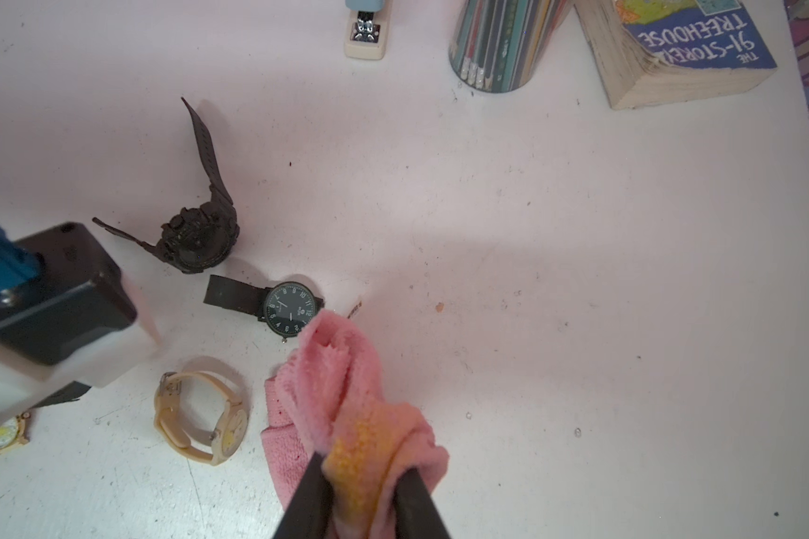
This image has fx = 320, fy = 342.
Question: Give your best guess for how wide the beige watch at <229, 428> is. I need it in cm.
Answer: 6.8 cm

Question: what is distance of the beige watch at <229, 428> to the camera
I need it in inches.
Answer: 8.4 in

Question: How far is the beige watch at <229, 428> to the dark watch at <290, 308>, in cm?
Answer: 8.6 cm

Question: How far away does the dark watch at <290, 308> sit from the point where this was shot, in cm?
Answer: 24.2 cm

